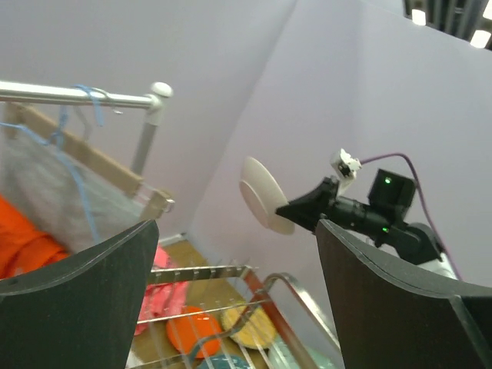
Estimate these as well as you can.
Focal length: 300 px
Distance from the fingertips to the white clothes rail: 0.268 meters.
